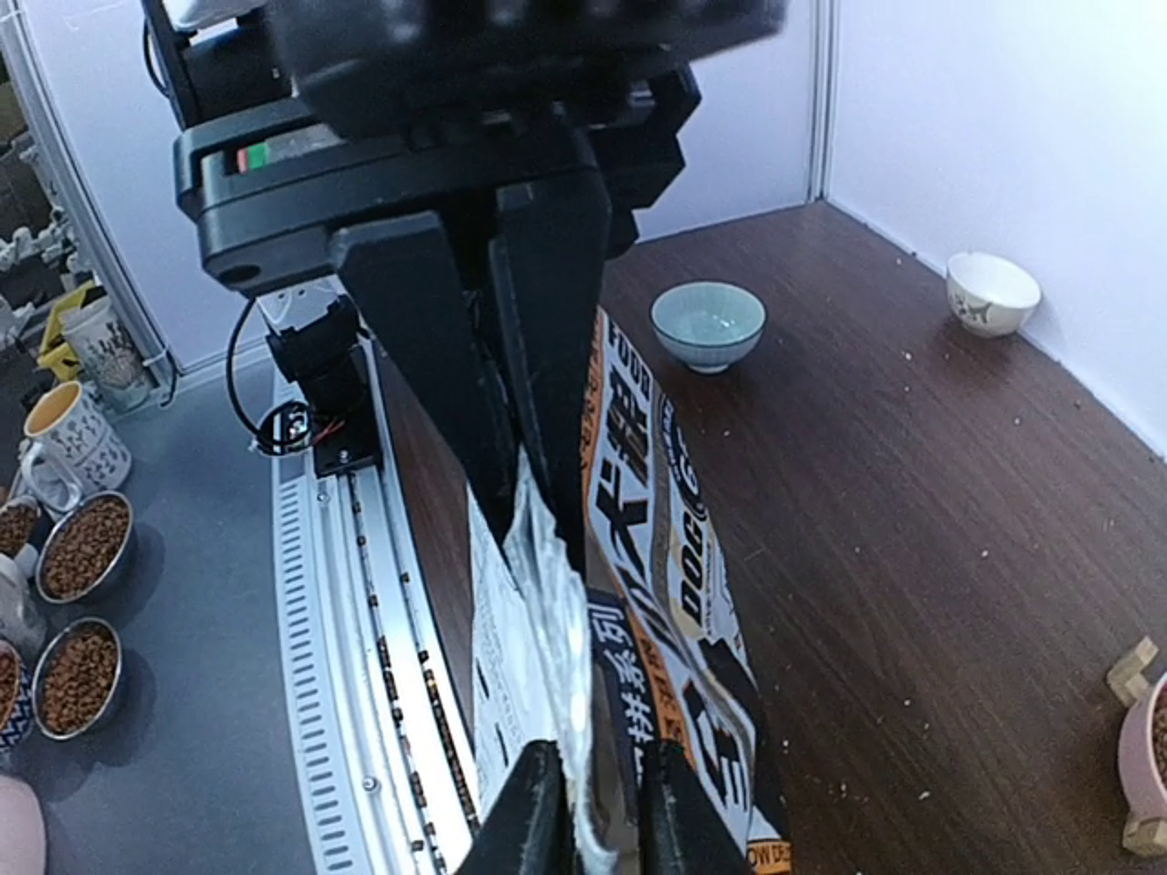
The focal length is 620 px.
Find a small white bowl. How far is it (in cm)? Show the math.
Position in the image: (706, 323)
Edges: (655, 328), (763, 328)
Size in the image = 763 - 655 = 108 px
Actual size ≈ 10.4 cm
Depth = focal length * actual size / size in the image = 620 * 10.4 / 108 = 59.7 cm
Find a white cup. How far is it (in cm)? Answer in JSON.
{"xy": [75, 442], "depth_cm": 50.4}
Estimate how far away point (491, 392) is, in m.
0.11
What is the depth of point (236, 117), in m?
0.09
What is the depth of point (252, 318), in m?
0.71
